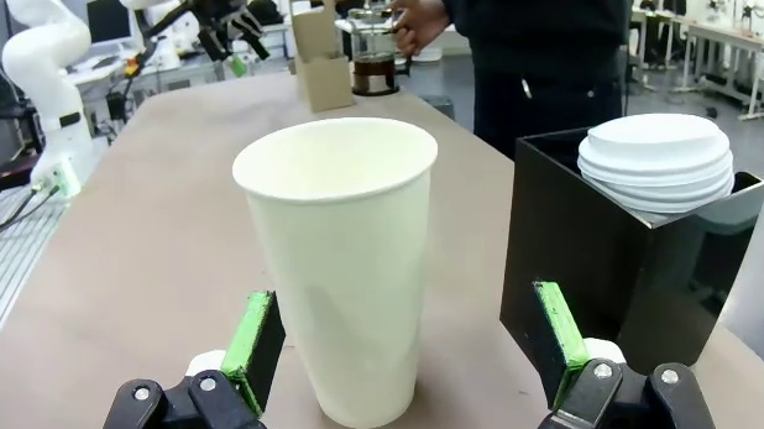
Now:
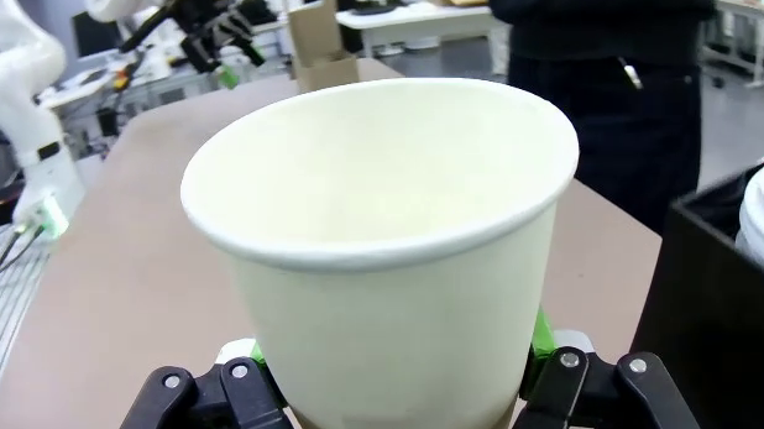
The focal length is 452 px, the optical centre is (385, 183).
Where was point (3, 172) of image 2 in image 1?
[9, 148]
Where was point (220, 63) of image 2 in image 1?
[231, 53]
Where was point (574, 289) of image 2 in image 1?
[493, 238]
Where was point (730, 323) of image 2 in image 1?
[555, 217]
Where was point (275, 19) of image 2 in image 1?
[281, 20]
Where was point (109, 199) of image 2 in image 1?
[126, 161]
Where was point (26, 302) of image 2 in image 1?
[37, 250]
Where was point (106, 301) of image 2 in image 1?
[123, 231]
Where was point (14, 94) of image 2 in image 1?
[42, 66]
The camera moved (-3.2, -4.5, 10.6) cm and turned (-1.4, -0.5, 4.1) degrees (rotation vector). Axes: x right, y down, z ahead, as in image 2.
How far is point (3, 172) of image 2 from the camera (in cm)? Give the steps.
Match in image 1: (9, 148)
Lens distortion: too large to triangulate
Depth by eye ≈ 304.2 cm
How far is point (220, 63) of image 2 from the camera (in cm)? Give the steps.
Match in image 1: (231, 53)
Lens distortion: too large to triangulate
Depth by eye ≈ 61.3 cm
